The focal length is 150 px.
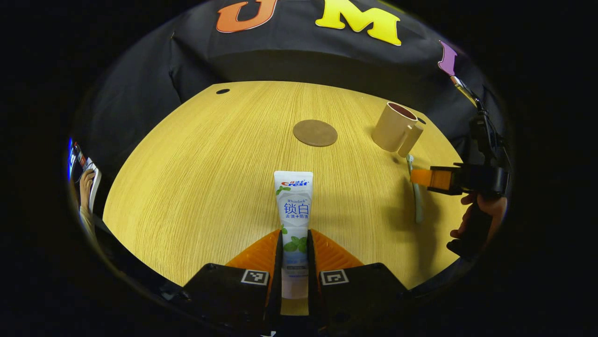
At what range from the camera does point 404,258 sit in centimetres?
12.9

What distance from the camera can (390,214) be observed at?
0.175m

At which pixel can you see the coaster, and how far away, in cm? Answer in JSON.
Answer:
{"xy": [315, 133], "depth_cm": 26.9}

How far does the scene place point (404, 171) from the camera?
0.231 meters

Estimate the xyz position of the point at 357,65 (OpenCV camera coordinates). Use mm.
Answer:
(222, -448, 386)

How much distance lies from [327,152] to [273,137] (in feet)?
0.327

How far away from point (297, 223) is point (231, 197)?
105 mm

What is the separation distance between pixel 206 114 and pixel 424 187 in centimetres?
52.5

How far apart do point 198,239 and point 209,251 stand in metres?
0.022

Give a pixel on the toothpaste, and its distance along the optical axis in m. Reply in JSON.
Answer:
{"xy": [293, 220], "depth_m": 0.123}

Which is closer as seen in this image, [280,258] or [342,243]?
[280,258]

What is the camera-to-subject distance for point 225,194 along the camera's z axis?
7.03 inches

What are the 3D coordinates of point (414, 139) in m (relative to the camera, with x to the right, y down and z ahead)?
(0.194, -0.058, 0.187)

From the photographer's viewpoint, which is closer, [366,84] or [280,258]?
[280,258]

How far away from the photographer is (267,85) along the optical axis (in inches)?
17.21

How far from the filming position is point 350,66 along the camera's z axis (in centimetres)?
39.6

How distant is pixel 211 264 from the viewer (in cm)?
6.2

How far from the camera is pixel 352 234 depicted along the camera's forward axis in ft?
0.516

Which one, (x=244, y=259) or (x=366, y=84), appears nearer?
(x=244, y=259)
